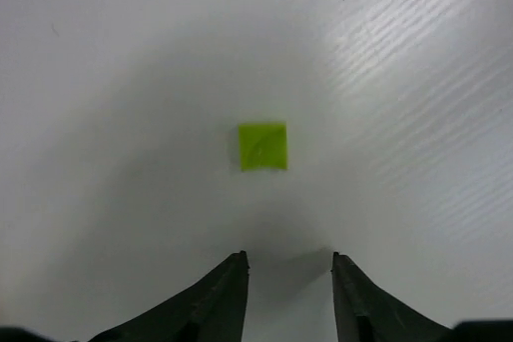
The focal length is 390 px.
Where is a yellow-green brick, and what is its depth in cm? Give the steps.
Pixel: (263, 140)
Edge pixels: (240, 147), (287, 145)
Span in pixels = √((287 - 240)² + (147 - 145)²) = 47 px
Physical span ≈ 1.7 cm
Depth = focal length × physical span / span in pixels = 390 × 1.7 / 47 = 14.1 cm
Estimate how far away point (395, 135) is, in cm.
14.2
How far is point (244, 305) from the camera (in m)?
0.136
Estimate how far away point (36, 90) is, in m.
0.133
